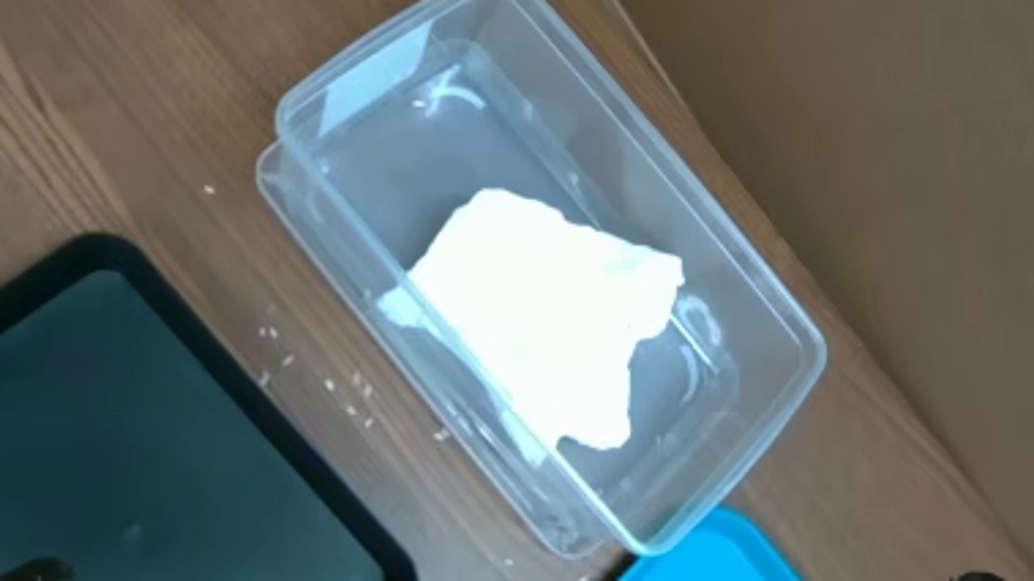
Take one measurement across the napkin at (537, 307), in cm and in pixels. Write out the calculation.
True size: about 12.2 cm
Edges: (502, 395), (572, 224)
Size in the image = sqrt((572 - 502)^2 + (395 - 224)^2) = 185 px
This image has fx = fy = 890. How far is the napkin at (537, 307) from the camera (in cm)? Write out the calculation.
Depth = focal length * true size / size in the image = 890 * 12.2 / 185 = 58.7 cm
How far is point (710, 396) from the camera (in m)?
0.61
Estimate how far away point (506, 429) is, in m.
0.52
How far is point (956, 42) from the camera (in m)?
0.51
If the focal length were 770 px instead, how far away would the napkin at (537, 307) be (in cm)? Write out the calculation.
Depth = focal length * true size / size in the image = 770 * 12.2 / 185 = 50.8 cm
